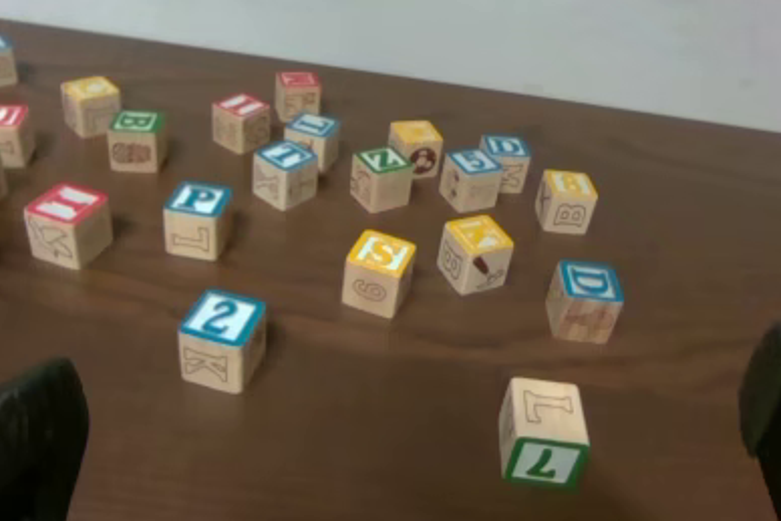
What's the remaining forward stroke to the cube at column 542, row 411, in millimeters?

132mm

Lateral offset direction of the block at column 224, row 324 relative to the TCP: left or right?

left

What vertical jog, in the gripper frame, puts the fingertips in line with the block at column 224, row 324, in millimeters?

105mm down

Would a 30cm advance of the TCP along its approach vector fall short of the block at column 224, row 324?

no

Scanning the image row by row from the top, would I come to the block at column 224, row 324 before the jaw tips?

yes

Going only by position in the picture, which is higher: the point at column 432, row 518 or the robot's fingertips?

the robot's fingertips

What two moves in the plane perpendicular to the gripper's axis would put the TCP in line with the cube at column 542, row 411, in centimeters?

5.4cm to the right, then 12.7cm down

